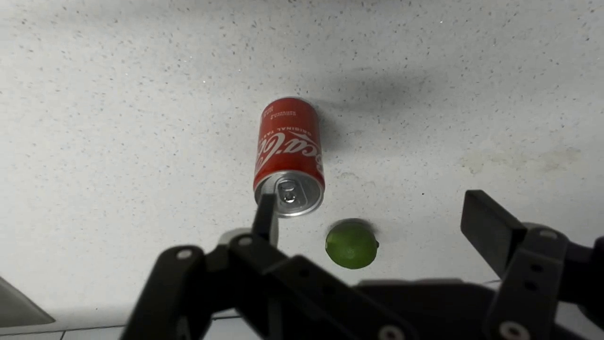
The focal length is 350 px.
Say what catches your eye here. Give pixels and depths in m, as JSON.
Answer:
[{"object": "can", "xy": [289, 137], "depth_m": 0.280}]

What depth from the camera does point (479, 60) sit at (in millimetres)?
300

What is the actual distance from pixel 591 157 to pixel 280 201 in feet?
1.140

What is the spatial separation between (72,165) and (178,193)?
0.368 feet

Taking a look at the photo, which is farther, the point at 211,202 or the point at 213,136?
the point at 211,202

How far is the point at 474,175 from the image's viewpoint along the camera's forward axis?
0.395m

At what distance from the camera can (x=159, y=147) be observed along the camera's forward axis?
360mm

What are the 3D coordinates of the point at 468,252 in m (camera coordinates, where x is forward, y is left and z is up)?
(0.501, -0.237, -0.119)

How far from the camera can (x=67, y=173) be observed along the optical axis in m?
0.382

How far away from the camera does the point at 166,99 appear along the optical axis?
1.053 feet

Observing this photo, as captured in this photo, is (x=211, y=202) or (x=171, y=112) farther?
(x=211, y=202)

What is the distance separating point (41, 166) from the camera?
375mm

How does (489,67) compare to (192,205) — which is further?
(192,205)

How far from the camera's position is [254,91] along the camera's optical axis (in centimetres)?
31.8

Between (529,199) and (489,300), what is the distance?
0.405 metres

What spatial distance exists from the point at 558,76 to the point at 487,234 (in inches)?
10.12

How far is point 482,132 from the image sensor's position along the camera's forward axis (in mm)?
353

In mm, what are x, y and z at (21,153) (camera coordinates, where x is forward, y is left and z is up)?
(362, 296, 18)
